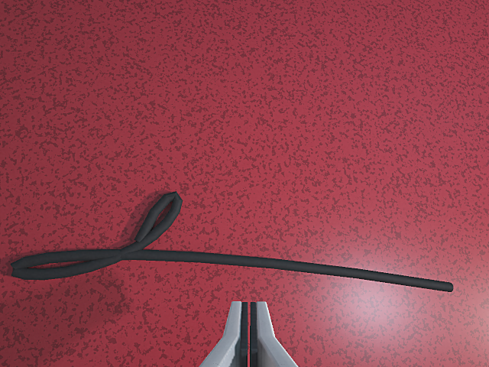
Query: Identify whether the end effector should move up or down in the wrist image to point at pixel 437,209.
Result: Up.
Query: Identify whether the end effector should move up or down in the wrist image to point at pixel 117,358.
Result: Down.
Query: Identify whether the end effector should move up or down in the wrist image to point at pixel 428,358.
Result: Down.
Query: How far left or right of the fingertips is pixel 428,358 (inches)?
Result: Right by 4.9 inches.
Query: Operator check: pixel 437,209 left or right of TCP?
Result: Right.
